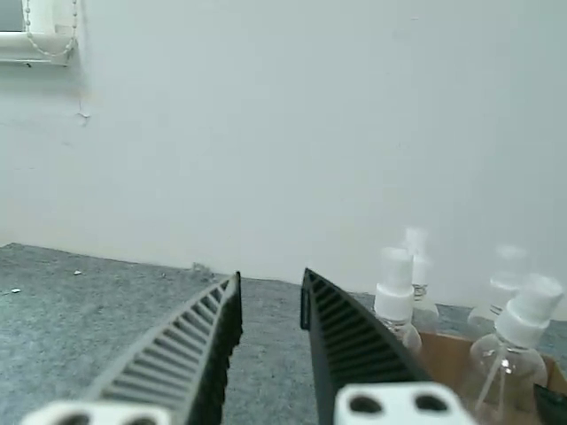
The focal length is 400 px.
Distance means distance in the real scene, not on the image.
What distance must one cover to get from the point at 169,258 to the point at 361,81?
32.7cm

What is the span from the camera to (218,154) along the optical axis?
483 millimetres

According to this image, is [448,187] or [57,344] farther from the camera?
[448,187]

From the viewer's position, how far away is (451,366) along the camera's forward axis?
326mm

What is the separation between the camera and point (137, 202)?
0.521 metres

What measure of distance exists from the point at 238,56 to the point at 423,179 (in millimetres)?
248

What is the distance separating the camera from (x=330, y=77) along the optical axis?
435 millimetres

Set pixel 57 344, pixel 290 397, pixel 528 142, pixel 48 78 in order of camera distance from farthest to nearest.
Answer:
pixel 48 78
pixel 528 142
pixel 57 344
pixel 290 397

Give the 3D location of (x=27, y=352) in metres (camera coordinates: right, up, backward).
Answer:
(-0.230, -0.126, -0.361)

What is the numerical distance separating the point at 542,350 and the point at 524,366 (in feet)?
0.698

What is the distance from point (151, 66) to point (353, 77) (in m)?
0.233

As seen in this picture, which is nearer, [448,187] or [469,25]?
[469,25]

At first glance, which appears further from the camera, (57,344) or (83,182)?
(83,182)

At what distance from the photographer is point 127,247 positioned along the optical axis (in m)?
0.544

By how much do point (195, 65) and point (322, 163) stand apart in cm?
18.4

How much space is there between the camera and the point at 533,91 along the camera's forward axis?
0.402 meters

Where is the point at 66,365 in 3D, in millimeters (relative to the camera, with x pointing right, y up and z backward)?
(-187, -132, -348)

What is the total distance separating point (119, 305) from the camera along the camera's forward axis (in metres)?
0.443

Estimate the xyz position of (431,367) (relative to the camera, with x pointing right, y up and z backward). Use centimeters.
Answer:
(12.3, -12.6, -33.1)

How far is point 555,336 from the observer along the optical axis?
1.406 feet

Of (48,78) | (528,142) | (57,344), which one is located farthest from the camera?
(48,78)

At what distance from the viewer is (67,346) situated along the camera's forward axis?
0.371 m

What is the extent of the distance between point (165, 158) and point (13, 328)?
241 millimetres
